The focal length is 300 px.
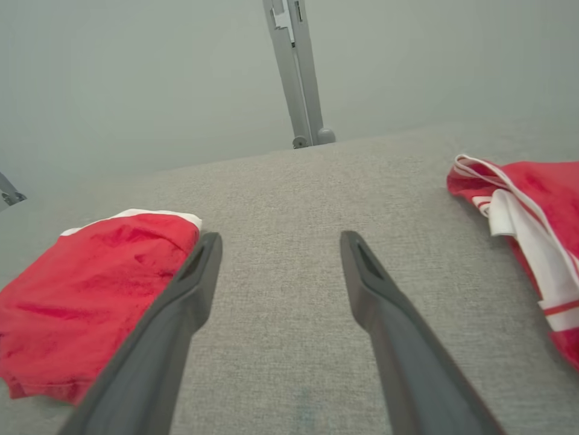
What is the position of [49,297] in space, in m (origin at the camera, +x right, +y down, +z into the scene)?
(-0.176, 0.059, 0.204)

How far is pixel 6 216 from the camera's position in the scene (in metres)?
0.48

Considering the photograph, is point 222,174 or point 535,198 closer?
point 535,198

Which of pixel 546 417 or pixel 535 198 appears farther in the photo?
pixel 535 198

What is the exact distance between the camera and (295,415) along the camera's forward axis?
16.4 cm

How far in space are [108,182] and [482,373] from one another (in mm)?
528

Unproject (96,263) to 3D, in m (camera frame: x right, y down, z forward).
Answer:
(-0.156, 0.037, 0.230)

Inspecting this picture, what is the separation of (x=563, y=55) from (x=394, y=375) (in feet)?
2.52

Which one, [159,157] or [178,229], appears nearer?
[178,229]

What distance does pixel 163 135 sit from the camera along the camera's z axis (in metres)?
0.75

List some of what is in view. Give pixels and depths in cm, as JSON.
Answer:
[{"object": "garment", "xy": [76, 296], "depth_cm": 20.6}]

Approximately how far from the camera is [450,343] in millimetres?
175

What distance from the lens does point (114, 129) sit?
75.0 cm

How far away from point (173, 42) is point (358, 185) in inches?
21.53

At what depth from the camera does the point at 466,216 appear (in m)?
0.24

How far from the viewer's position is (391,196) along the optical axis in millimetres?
280

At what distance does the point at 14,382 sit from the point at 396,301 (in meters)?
0.23

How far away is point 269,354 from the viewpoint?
19.1 centimetres
